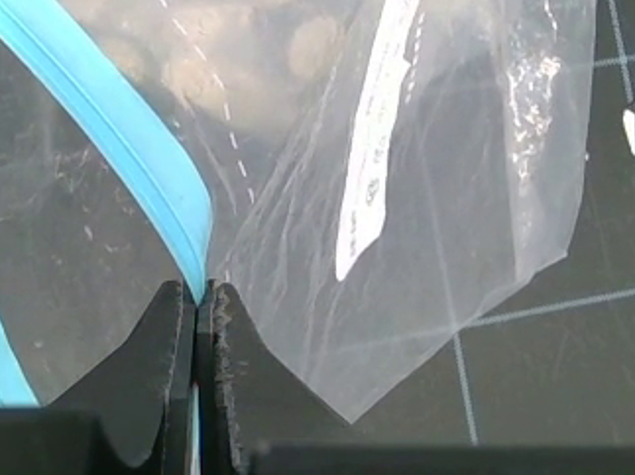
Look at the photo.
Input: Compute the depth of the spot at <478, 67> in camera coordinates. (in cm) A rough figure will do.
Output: The camera is 35 centimeters from the spot at <478, 67>.
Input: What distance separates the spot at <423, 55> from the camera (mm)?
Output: That's 341 millimeters.
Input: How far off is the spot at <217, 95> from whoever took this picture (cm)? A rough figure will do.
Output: 32 centimeters, roughly.
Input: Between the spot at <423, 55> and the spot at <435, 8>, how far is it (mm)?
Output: About 21 millimeters.
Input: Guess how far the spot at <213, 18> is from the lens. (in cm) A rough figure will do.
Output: About 32 centimeters from the camera.
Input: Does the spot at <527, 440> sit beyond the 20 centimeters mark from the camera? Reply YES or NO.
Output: YES
